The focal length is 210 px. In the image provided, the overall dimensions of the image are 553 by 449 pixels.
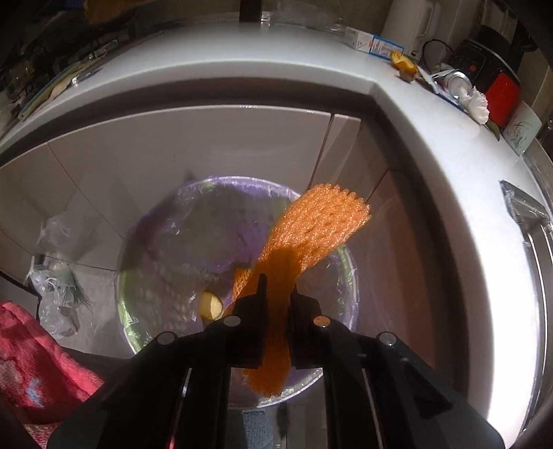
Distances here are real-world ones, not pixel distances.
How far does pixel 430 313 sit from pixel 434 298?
1.0 cm

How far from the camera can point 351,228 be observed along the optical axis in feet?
0.360

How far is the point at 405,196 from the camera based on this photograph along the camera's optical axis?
14.6 cm

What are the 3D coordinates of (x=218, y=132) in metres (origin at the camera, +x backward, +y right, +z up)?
(-0.226, -0.067, 0.111)

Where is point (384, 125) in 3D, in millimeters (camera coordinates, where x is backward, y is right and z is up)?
(-168, 104, 98)

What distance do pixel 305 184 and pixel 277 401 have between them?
0.286m

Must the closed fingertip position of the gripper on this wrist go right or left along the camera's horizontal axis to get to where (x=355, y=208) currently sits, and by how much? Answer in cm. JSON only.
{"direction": "right", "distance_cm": 4.4}

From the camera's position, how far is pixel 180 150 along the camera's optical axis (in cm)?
24.2

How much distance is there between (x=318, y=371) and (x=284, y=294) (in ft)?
0.441

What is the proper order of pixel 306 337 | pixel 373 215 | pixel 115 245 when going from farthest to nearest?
1. pixel 115 245
2. pixel 373 215
3. pixel 306 337

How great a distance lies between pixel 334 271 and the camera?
9.13 inches

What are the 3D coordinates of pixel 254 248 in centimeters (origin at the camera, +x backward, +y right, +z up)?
(-35.9, -3.6, -3.6)

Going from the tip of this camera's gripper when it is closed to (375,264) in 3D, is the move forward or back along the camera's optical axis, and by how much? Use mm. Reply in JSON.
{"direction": "forward", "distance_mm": 59}

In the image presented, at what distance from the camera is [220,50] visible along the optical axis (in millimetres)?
168

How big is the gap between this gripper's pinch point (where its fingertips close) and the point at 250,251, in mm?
244

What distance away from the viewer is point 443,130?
0.131 metres

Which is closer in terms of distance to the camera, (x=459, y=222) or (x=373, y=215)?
(x=459, y=222)

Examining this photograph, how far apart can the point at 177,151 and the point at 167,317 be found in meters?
0.216

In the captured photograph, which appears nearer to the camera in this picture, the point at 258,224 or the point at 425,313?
the point at 425,313

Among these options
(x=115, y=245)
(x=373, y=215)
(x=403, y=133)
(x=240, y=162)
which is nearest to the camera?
(x=403, y=133)

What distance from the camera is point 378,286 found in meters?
0.177

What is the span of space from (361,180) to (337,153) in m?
0.055

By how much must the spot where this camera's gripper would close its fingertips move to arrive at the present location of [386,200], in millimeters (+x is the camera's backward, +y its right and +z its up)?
(-47, 100, 61)

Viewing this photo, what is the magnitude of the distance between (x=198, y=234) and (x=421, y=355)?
28.9cm

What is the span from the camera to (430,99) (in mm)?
176

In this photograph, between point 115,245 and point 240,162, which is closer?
point 240,162

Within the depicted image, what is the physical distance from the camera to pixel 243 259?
0.380m
